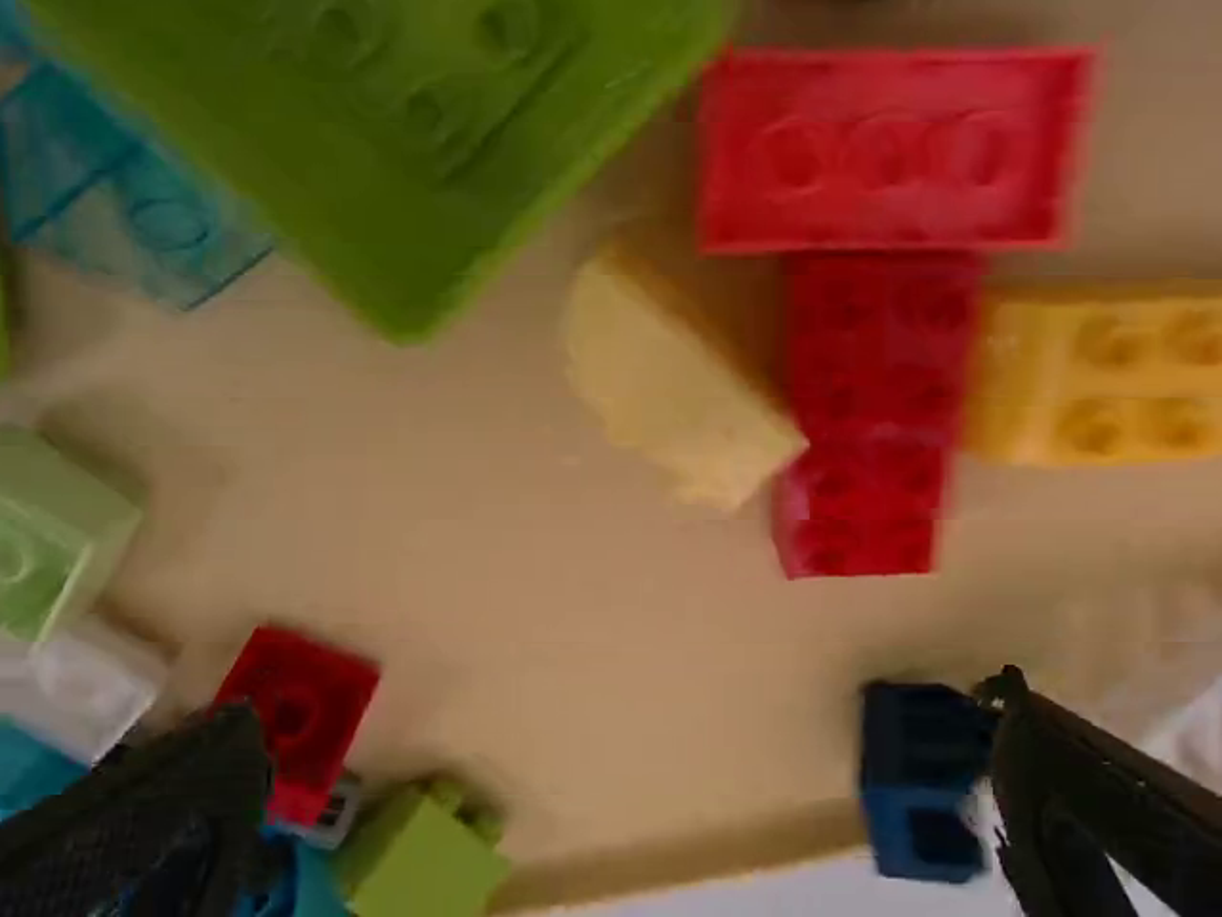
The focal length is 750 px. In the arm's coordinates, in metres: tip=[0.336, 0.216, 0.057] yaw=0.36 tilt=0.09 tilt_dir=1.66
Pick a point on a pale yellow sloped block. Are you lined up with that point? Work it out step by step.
Pale yellow sloped block: pixel (673, 396)
Spot straight below the gripper: (621, 492)
Offset right in the image ≈ 0.008 m
Offset up in the image ≈ 0.032 m
Image right, in the arm's axes = (cos(yaw), sin(yaw)) = (cos(0.36), sin(0.36)) = (0.936, 0.352)
Image up, in the arm's axes = (-sin(yaw), cos(yaw)) = (-0.352, 0.936)
Move = offset right · image right + offset up · image up = 0.008 · (0.936, 0.352) + 0.032 · (-0.352, 0.936) = (-0.004, 0.033) m
New position = tip + move = (0.336, 0.216) + (-0.004, 0.033) = (0.332, 0.249) m
Length of the move = √((-0.004)² + 0.033²) = 0.033 m
Lined up (within 0.02 m)? 0.033 ≥ 0.02, so no
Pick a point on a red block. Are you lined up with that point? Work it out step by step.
Red block: pixel (875, 148)
Spot straight below the gripper: (621, 492)
Offset right in the image ≈ 0.043 m
Offset up in the image ≈ 0.071 m
Image right, in the arm's axes = (cos(yaw), sin(yaw)) = (cos(0.36), sin(0.36)) = (0.936, 0.352)
Image up, in the arm's axes = (-sin(yaw), cos(yaw)) = (-0.352, 0.936)
Move = offset right · image right + offset up · image up = 0.043 · (0.936, 0.352) + 0.071 · (-0.352, 0.936) = (0.015, 0.082) m
New position = tip + move = (0.336, 0.216) + (0.015, 0.082) = (0.351, 0.298) m
Length of the move = √(0.015² + 0.082²) = 0.083 m
Lined up (within 0.02 m)? 0.083 ≥ 0.02, so no
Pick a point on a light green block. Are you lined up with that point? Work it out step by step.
Light green block: pixel (426, 858)
Spot straight below the gripper: (621, 492)
Offset right in the image ≈ -0.051 m
Offset up in the image ≈ -0.093 m
Image right, in the arm's axes = (cos(yaw), sin(yaw)) = (cos(0.36), sin(0.36)) = (0.936, 0.352)
Image up, in the arm's axes = (-sin(yaw), cos(yaw)) = (-0.352, 0.936)
Move = offset right · image right + offset up · image up = -0.051 · (0.936, 0.352) + (-0.093) · (-0.352, 0.936) = (-0.015, -0.105) m
New position = tip + move = (0.336, 0.216) + (-0.015, -0.105) = (0.321, 0.111) m
Length of the move = √((-0.015)² + (-0.105)²) = 0.106 m
Lined up (within 0.02 m)? 0.106 ≥ 0.02, so no
